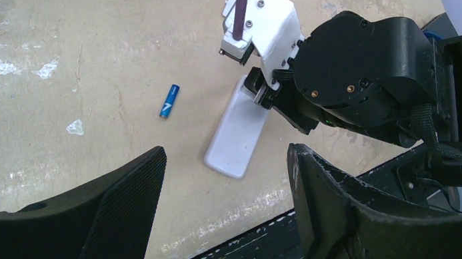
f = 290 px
### How far is the small white plastic cover at (242, 122) beyond where the jaws currently end, along the gripper axis?
Around 14.5cm

### Is the gripper to the left of the blue battery at (167, 106) in the image?
No

### Sideways distance, fingertips to the small white plastic cover at (242, 122)?
Right 0.4cm

